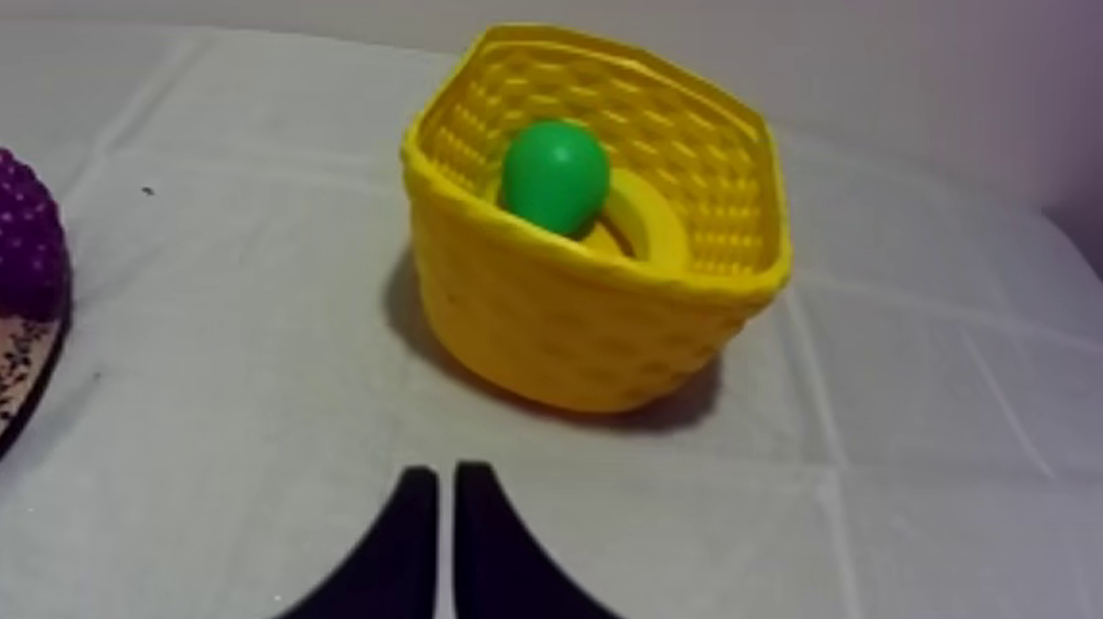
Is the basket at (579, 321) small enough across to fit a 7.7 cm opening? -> No.
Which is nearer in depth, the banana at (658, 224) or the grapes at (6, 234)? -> The grapes.
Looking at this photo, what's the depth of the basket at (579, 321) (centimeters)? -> 29.8 cm.
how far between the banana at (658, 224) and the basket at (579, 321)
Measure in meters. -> 0.155 m.
